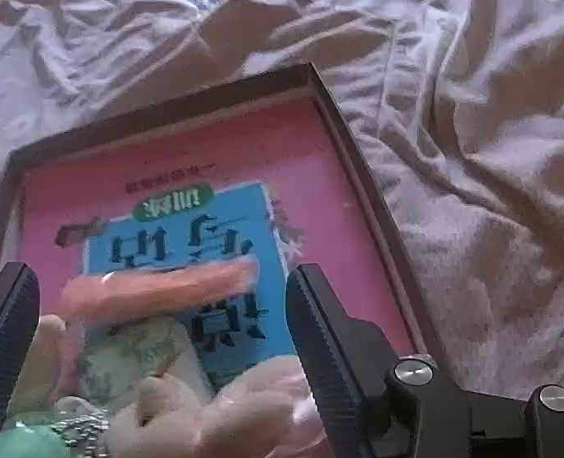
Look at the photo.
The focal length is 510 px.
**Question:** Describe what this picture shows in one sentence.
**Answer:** A gripper with two dark jaws is over an open box with a pink and blue bottom bearing Chinese characters, holding a blurry orange object and several other items, on a wrinkled cloth.

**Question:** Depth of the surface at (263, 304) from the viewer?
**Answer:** Its depth is about 25.6 cm.

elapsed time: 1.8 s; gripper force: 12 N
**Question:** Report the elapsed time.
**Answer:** 1.8 s

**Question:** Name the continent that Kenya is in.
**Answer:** Africa

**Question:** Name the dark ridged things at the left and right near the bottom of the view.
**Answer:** Gripper jaws

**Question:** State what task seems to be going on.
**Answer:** The gripper seems to be picking up an orange object from the box or putting it in.

